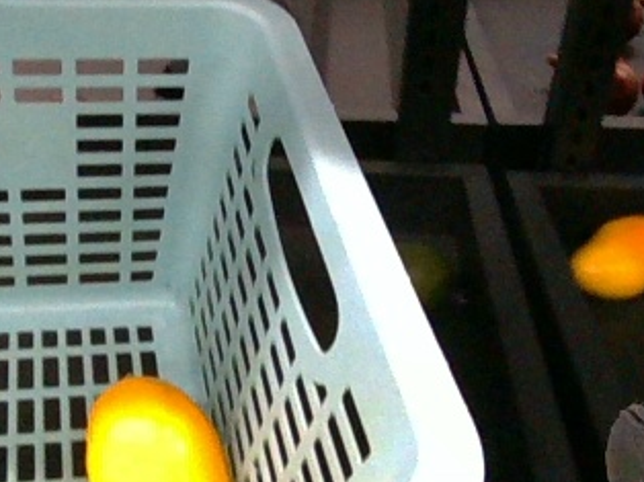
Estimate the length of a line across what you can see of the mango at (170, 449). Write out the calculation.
Physical span ≈ 6.2 cm
Opposite edges: (87, 459), (221, 444)
Span in pixels = √((221 − 87)² + (459 − 444)²) = 135 px
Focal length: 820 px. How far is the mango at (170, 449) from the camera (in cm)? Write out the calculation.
Distance = focal length × physical span / span in pixels = 820 × 6.2 / 135 = 37.7 cm
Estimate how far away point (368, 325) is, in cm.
25.5
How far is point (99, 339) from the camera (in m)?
0.47
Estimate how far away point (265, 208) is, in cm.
34.9
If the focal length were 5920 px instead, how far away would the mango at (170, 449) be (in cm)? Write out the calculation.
Distance = focal length × physical span / span in pixels = 5920 × 6.2 / 135 = 271.9 cm
